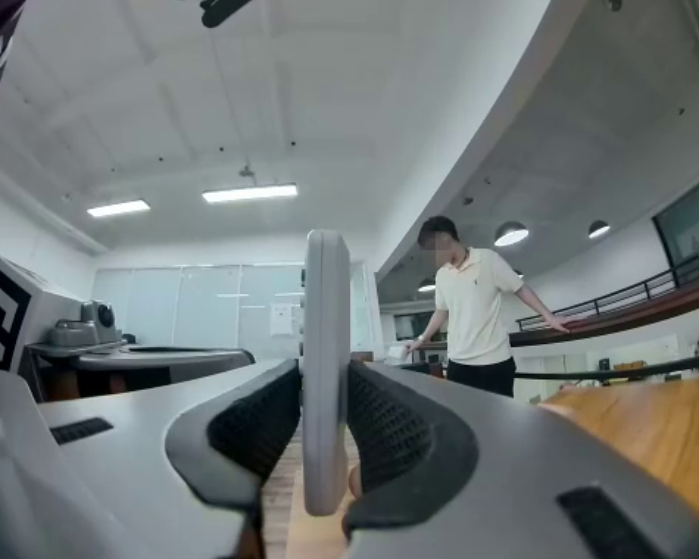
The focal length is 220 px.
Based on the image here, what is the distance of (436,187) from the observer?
167.5 centimetres

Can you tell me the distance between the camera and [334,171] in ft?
9.894

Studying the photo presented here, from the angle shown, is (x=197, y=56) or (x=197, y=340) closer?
(x=197, y=56)

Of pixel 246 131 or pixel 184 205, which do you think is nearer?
pixel 246 131

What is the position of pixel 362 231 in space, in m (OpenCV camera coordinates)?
(0.221, -0.763, 3.517)

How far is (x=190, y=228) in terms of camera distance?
342.4 cm

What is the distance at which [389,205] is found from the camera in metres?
2.711

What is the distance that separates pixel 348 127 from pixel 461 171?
163.3 centimetres

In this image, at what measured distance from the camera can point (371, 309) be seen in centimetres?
328.2

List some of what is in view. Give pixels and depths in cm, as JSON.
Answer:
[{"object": "slim white remote control", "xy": [324, 312], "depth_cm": 9.7}]

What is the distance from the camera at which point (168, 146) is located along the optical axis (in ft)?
6.893

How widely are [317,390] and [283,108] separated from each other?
2835 millimetres

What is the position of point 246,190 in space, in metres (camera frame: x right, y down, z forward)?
(-1.201, -1.033, 2.288)

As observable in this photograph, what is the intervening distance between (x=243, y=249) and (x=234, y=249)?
0.543 ft

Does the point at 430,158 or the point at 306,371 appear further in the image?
the point at 430,158

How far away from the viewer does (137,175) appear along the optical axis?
239.4 centimetres

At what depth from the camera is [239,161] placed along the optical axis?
2.607 m

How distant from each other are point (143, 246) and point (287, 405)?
5.100m
